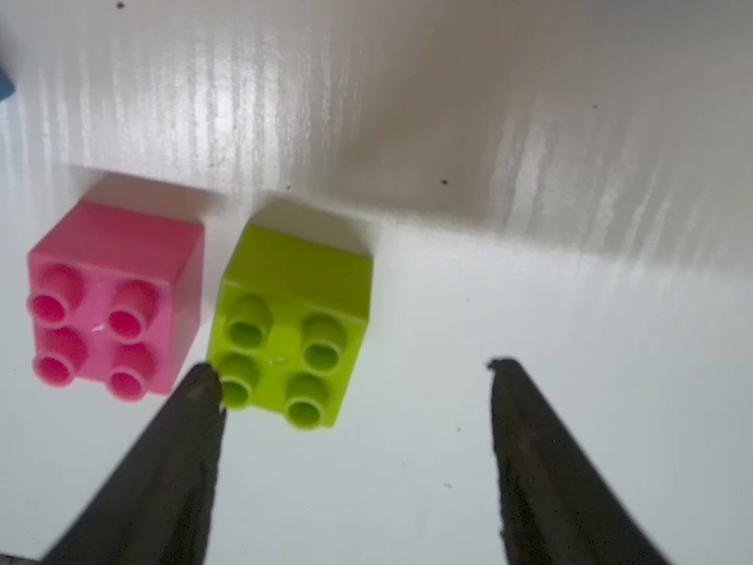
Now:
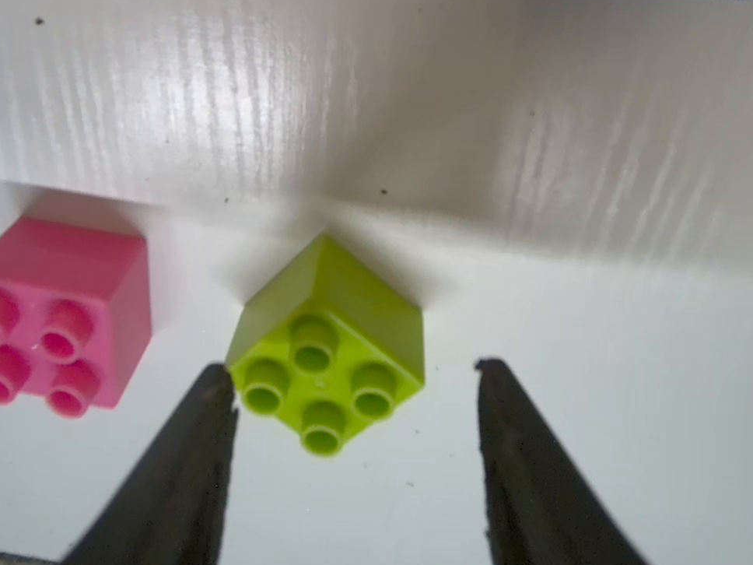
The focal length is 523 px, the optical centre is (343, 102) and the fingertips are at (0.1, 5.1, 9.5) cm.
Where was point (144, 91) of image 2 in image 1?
[218, 75]
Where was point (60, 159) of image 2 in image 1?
[125, 143]
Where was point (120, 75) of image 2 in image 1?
[195, 59]
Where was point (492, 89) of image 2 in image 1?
[555, 81]
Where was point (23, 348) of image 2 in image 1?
[84, 330]
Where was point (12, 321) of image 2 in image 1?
[77, 301]
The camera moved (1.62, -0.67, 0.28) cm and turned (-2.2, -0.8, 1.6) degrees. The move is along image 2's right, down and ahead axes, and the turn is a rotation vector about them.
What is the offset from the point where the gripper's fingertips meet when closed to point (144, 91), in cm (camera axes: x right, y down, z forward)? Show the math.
In image 1: (218, 75)
Lens distortion: small
With the camera's turn undone = (218, 75) rotated by (2.2, 0.8, -1.6) degrees = (224, 58)
Shift in x = 224 - 144 = 80 px
Pixels from centre = 224 - 343 = -119 px
Depth = (focal length * move right - pixels from centre * move ahead) / shift = (523 * 1.62 - (-119) * 0.28) / 80 = (847.26 - (-33.32)) / 80 = 880.58 / 80 = 11.0 cm
Right of the camera = (x - centre x) * depth / focal length = (144 - 343) * 11.0 / 523 = -4.2 cm
Down from the camera = (y - centre y) * depth / focal length = (91 - 102) * 11.0 / 523 = -0.2 cm
Offset = (right, down, depth) - fingertips = (-4.2, -0.2, 11.0) - (0.1, 5.1, 9.5) = (-4.3, -5.3, 1.5) cm
Would the fingertips close on that exact spot? no
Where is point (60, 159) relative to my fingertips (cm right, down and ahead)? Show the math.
In image 1: (125, 143)
Lens distortion: small
With the camera's turn undone = (125, 143) rotated by (2.2, 0.8, -1.6) degrees = (135, 129)
Shift in x = 135 - 60 = 75 px
Pixels from centre = 135 - 343 = -208 px
Depth = (focal length * move right - pixels from centre * move ahead) / shift = (523 * 1.62 - (-208) * 0.28) / 75 = (847.26 - (-58.24)) / 75 = 905.5 / 75 = 12.1 cm
Right of the camera = (x - centre x) * depth / focal length = (60 - 343) * 12.1 / 523 = -6.5 cm
Down from the camera = (y - centre y) * depth / focal length = (159 - 102) * 12.1 / 523 = 1.3 cm
Offset = (right, down, depth) - fingertips = (-6.5, 1.3, 12.1) - (0.1, 5.1, 9.5) = (-6.6, -3.8, 2.6) cm
Would the fingertips close on that exact spot? no
